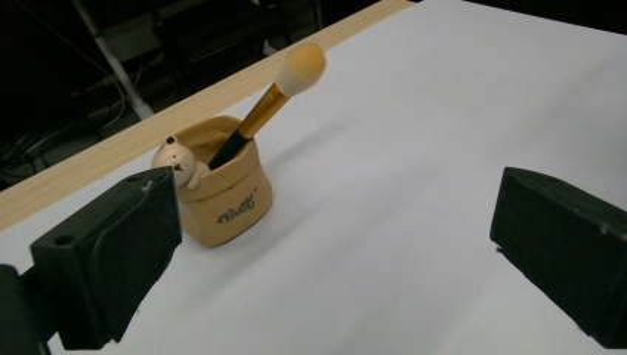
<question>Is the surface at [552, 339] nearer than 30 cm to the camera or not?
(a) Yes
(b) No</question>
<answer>a</answer>
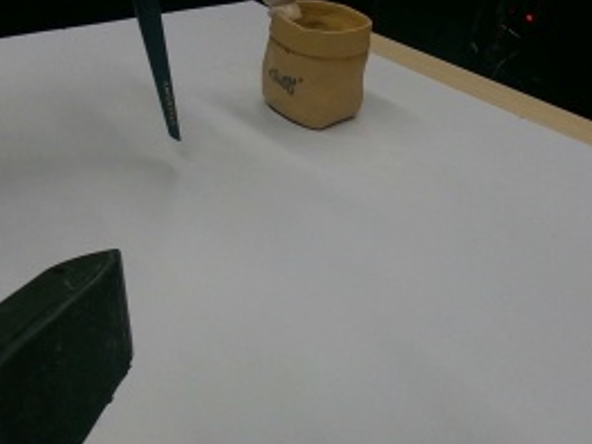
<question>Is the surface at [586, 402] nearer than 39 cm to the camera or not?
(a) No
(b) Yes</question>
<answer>b</answer>
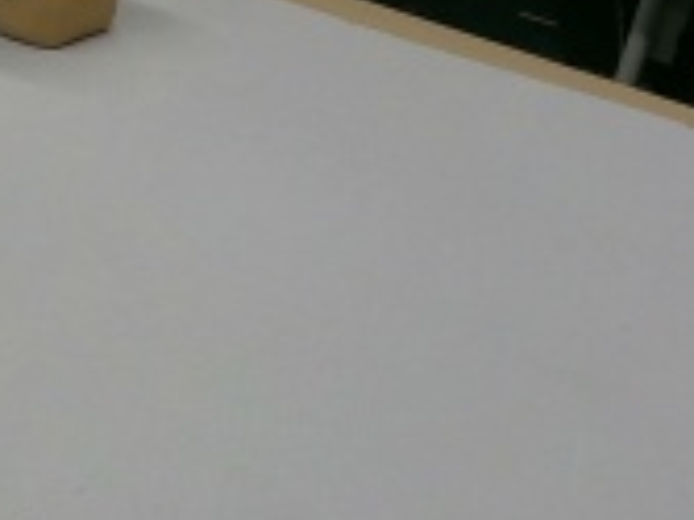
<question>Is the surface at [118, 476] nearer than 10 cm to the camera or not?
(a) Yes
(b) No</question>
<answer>b</answer>
